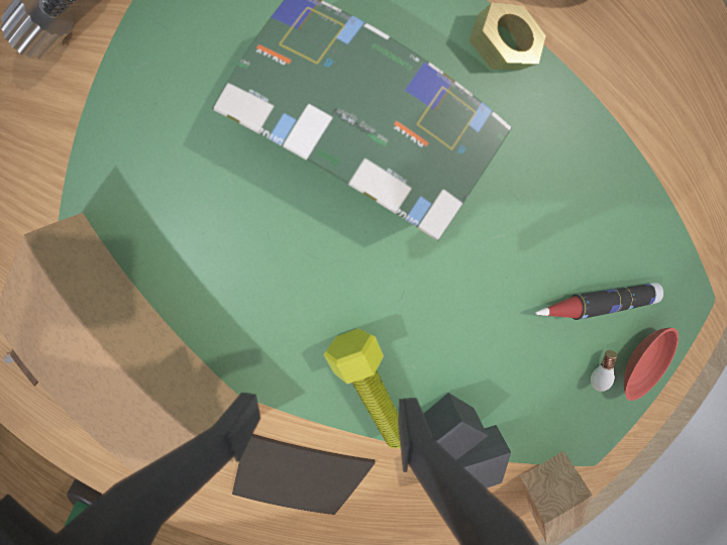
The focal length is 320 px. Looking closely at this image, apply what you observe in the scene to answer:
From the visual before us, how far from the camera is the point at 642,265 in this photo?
0.180 meters

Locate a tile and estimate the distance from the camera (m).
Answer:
[298,475], 0.217 m

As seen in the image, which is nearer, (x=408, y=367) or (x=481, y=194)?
(x=481, y=194)

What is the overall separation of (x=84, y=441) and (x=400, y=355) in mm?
335

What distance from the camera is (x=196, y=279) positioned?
0.503 feet

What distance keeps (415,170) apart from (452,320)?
0.098 meters

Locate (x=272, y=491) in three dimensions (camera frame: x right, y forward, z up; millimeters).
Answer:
(-80, 225, -192)

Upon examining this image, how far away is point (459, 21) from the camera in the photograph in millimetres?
118

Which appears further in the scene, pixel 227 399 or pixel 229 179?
pixel 227 399

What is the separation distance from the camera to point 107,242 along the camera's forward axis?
5.51 inches

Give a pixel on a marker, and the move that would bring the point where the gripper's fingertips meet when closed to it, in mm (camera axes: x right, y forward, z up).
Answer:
[605,302], offset (172, 76, 23)

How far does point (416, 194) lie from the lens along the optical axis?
0.114m

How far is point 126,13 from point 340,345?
8.79 inches

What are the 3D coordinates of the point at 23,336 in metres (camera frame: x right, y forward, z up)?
(-0.193, 0.102, -0.037)

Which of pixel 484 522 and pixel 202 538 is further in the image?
pixel 202 538

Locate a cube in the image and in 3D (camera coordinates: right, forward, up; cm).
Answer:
(454, 425), at (5.5, 17.1, -9.3)

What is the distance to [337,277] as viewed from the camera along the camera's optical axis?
16.0 cm

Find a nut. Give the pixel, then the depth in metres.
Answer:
[518,28], 0.113 metres

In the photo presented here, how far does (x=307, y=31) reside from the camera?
8.9cm

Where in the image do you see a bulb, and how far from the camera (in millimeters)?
(604, 372), 194 millimeters

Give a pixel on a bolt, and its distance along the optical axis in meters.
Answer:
[360, 362], 0.151 meters

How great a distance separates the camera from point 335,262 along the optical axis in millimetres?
158
